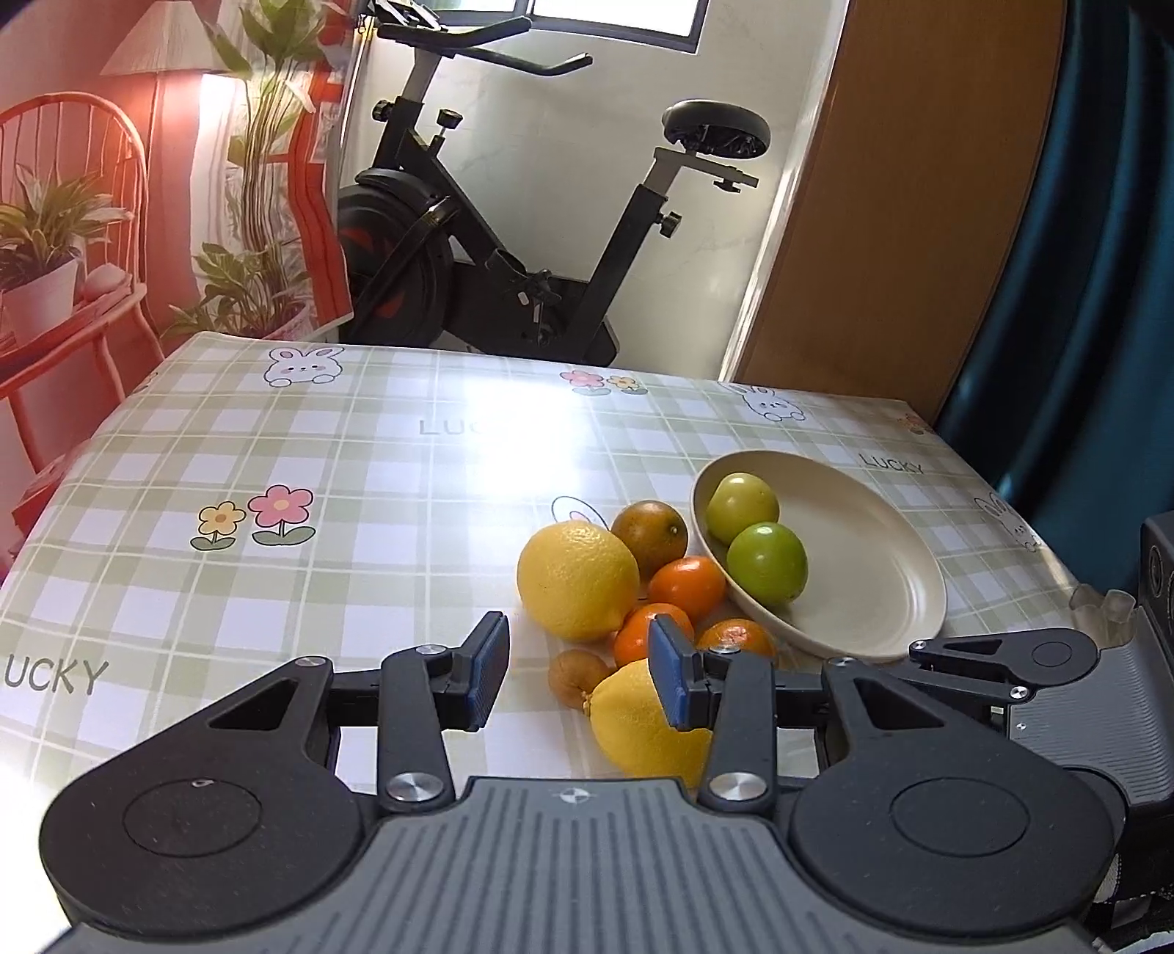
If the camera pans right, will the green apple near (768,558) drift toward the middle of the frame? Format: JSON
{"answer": "yes"}
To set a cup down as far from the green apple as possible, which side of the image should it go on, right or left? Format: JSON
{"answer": "left"}
